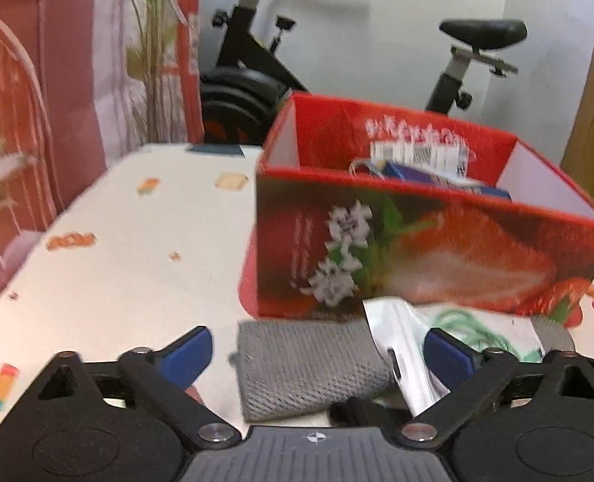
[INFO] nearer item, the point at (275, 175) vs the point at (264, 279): the point at (275, 175)
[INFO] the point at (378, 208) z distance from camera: 210 millimeters
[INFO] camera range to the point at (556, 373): 69 millimeters
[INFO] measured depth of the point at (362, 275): 242 millimeters
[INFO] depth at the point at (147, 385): 75 millimeters
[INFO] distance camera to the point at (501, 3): 835 millimeters
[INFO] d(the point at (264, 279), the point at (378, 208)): 99 millimeters
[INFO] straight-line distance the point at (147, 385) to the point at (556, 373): 108 millimeters
